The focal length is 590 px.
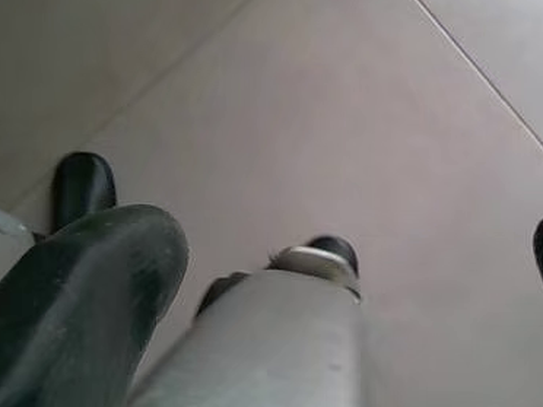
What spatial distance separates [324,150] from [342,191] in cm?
4.7

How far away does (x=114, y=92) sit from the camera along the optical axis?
0.647 meters

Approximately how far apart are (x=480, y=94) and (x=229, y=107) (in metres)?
0.267

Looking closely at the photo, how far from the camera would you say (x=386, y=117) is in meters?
0.619

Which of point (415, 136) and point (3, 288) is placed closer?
point (3, 288)

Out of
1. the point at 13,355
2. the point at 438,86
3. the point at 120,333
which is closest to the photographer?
the point at 13,355

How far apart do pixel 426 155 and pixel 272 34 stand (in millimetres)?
209

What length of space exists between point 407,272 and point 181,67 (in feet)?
1.071

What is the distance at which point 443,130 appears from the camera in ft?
2.014

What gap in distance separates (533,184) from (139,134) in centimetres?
42.5

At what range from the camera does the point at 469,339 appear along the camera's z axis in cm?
62.9

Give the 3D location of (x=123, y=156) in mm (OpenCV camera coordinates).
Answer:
(-160, -52, 652)

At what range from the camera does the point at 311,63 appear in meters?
0.623

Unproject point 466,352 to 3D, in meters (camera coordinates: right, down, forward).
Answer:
(0.208, 0.159, 0.631)

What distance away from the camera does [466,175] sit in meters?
0.616

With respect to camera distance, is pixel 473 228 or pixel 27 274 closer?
pixel 27 274

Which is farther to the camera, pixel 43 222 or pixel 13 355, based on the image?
pixel 43 222

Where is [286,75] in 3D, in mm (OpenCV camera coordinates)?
(16, -138, 626)

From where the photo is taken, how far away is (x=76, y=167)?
645mm

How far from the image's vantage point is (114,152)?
25.70 inches

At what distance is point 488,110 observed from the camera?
1.992 ft

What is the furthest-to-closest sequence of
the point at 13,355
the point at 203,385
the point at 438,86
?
the point at 438,86 → the point at 203,385 → the point at 13,355

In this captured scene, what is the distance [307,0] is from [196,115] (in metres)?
0.171
